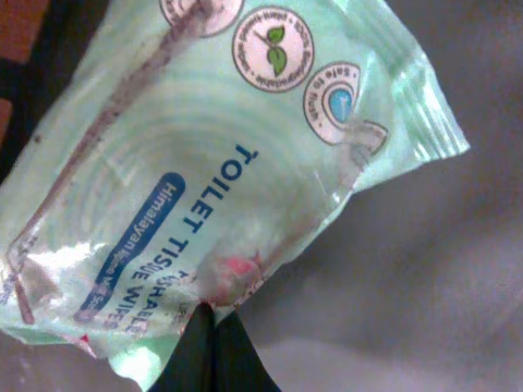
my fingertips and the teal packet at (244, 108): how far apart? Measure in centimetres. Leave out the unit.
5.7
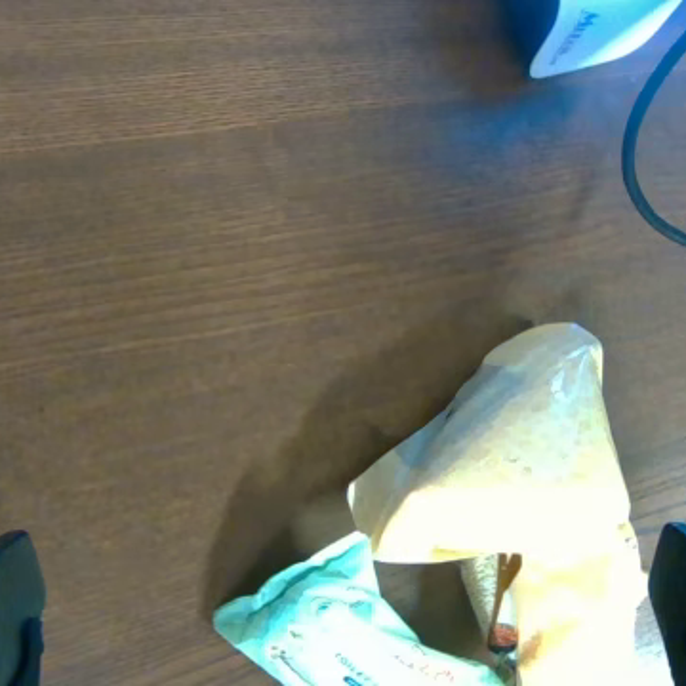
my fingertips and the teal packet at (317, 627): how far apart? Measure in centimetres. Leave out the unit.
18.6
